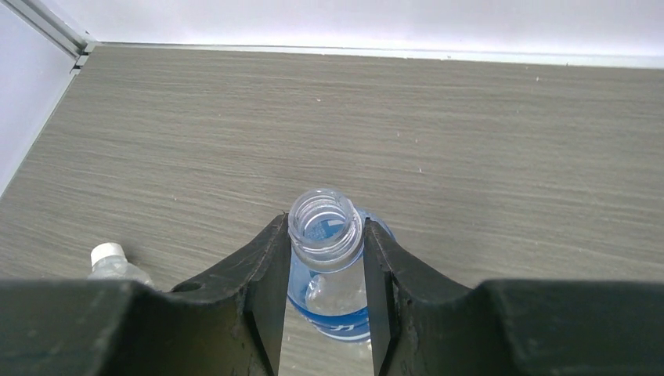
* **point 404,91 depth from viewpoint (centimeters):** 39
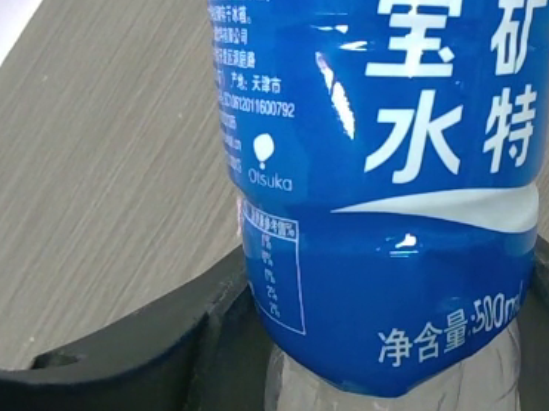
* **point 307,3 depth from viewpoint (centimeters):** 8
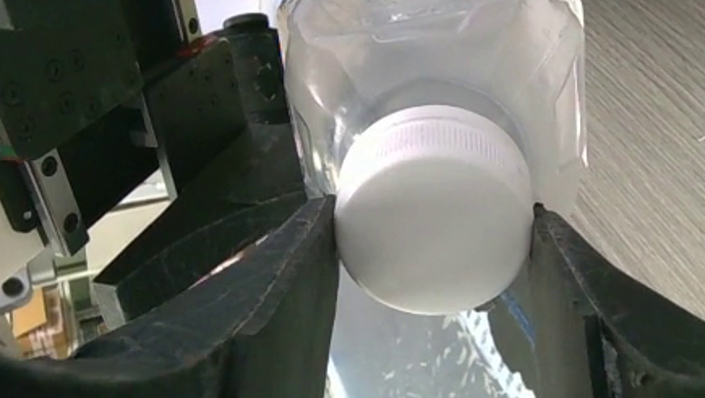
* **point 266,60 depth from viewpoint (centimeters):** 29
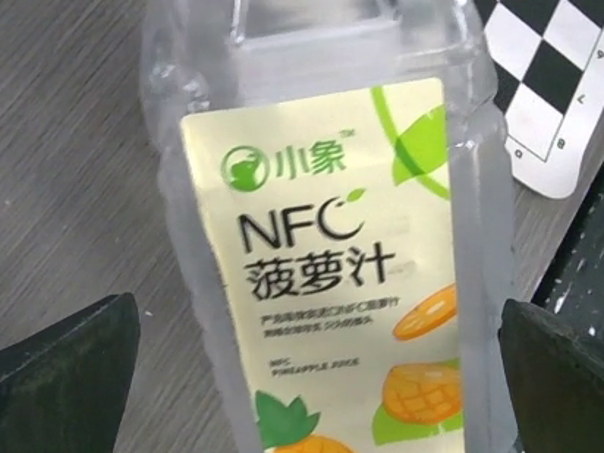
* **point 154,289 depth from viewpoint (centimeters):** 30
